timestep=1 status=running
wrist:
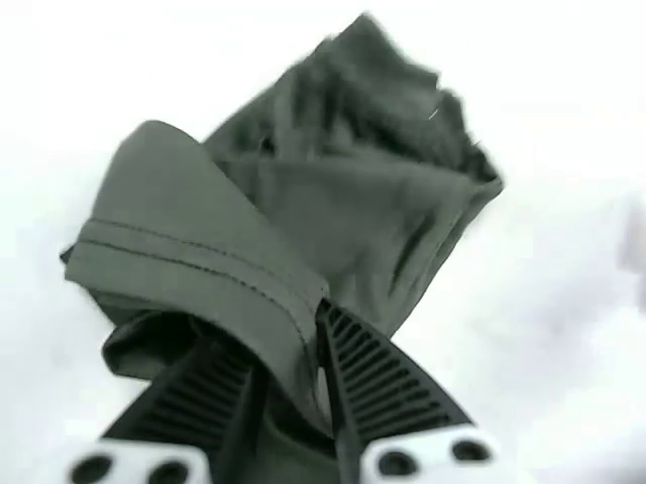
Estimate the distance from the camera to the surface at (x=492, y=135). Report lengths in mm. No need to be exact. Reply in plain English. 224 millimetres from the camera.
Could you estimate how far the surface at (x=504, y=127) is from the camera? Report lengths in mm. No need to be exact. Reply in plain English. That's 224 millimetres.
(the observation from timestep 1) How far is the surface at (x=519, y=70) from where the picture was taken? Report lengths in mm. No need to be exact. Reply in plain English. Depth: 222 millimetres.
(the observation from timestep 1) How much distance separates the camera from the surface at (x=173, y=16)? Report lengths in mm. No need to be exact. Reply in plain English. It's about 229 millimetres away.
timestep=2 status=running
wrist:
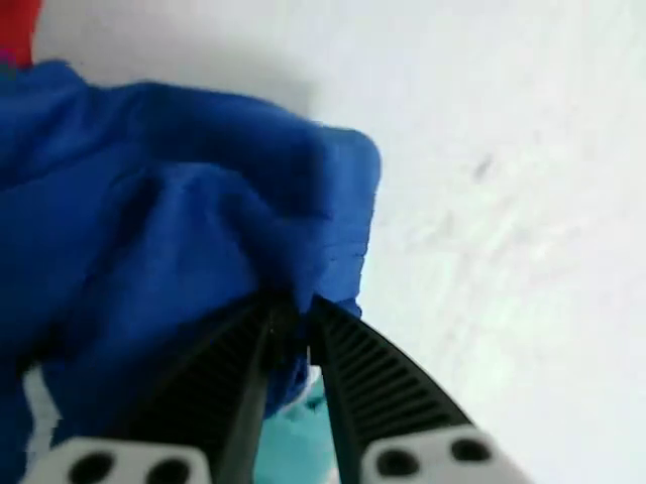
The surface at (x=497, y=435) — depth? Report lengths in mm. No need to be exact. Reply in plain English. It's about 218 millimetres away.
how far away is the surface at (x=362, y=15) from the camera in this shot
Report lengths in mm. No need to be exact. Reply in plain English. That's 156 millimetres.
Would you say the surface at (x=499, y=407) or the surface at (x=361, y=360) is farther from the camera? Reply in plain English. That's the surface at (x=499, y=407).
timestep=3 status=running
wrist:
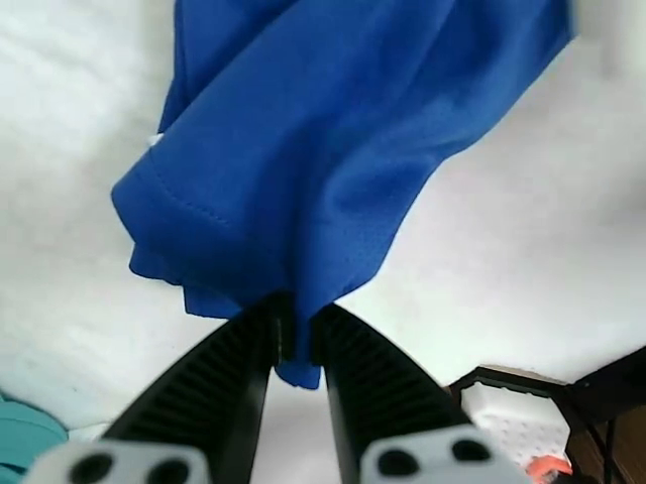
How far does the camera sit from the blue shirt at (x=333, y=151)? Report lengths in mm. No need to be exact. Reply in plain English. Approximately 137 millimetres.
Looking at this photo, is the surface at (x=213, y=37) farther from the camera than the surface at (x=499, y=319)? No.
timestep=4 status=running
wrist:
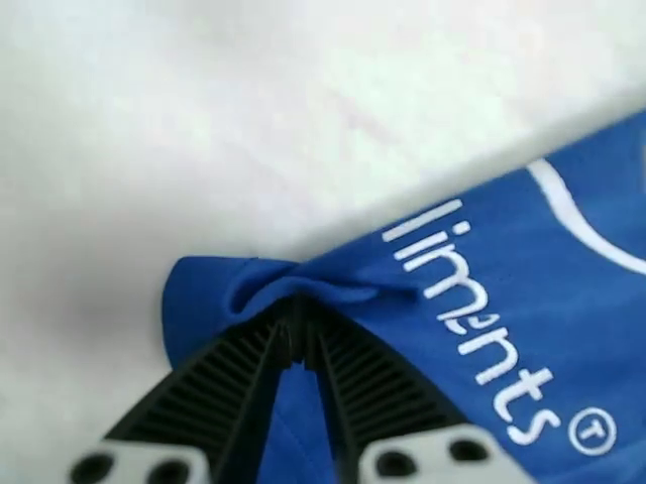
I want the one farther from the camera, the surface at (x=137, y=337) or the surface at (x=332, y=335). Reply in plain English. The surface at (x=137, y=337).
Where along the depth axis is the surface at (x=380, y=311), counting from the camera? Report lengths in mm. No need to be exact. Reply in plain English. The surface at (x=380, y=311) sits about 134 millimetres away.
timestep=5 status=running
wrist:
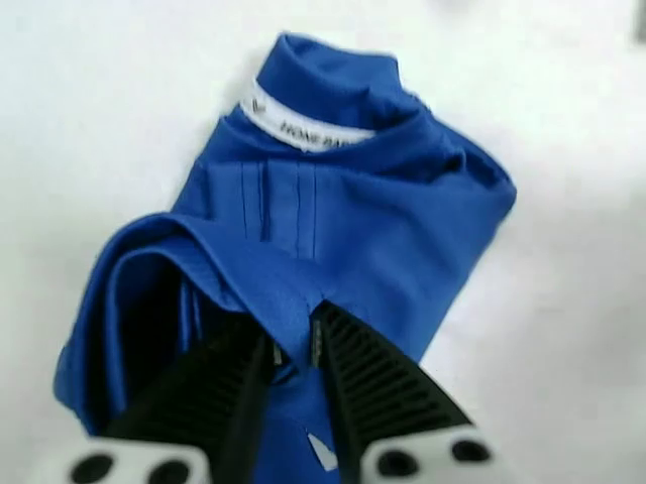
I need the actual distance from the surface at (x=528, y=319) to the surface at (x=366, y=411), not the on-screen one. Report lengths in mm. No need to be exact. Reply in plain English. My estimate is 139 millimetres.
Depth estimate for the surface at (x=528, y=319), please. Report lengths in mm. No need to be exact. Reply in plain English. The camera is 200 millimetres from the surface at (x=528, y=319).
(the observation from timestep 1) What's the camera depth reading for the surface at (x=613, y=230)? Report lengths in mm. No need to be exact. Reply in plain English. About 223 millimetres from the camera.
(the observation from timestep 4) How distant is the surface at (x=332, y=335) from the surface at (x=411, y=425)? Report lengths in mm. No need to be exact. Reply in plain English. approx 33 millimetres
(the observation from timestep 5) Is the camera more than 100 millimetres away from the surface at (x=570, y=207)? Yes.
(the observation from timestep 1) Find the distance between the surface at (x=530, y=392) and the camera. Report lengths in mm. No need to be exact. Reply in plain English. 229 millimetres from the camera.
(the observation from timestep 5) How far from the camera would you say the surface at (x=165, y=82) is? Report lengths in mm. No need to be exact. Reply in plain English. Depth: 194 millimetres.
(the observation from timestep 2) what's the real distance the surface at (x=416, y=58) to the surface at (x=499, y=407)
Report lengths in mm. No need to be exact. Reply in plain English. They're about 159 millimetres apart.
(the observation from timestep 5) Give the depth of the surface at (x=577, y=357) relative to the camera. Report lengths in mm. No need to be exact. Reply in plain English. Roughly 201 millimetres from the viewpoint.
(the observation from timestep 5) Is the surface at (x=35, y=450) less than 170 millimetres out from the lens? No.
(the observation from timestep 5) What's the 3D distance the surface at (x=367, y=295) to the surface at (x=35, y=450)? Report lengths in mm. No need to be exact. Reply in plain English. About 195 millimetres.
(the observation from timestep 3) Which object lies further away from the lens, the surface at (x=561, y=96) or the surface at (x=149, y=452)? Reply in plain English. I think the surface at (x=561, y=96).
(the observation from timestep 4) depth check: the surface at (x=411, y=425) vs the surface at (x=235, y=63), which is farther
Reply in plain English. The surface at (x=235, y=63).
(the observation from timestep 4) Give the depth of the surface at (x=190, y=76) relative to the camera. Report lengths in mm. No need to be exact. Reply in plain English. 115 millimetres, roughly.
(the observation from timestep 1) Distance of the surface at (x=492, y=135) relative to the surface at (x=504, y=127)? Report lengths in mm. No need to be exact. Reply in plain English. Around 7 millimetres, point to point.
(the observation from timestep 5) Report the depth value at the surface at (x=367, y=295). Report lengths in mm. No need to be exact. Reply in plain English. Looks like 175 millimetres.
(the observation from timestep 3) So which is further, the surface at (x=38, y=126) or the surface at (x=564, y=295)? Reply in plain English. That would be the surface at (x=564, y=295).
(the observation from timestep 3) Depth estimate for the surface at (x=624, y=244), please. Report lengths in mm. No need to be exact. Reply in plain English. 189 millimetres or so.
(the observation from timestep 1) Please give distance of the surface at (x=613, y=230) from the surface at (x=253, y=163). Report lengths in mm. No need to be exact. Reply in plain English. About 176 millimetres apart.
